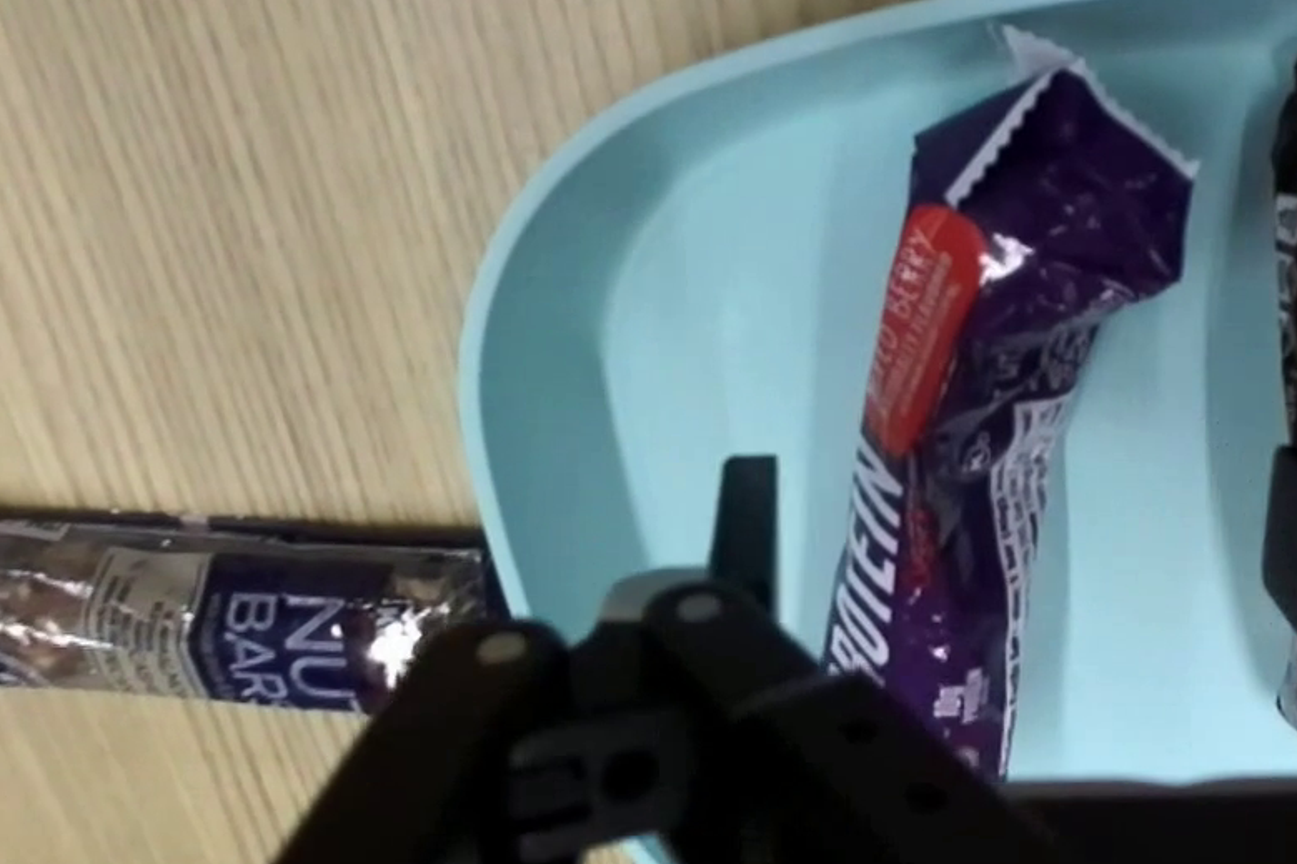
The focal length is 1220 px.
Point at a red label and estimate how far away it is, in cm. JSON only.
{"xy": [929, 293], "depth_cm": 17.7}
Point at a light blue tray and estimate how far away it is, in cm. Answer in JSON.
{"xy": [678, 285], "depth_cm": 22.3}
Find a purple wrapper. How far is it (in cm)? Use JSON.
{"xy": [1039, 243], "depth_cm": 17.1}
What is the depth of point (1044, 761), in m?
0.252
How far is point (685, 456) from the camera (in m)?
0.237
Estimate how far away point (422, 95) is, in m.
0.218
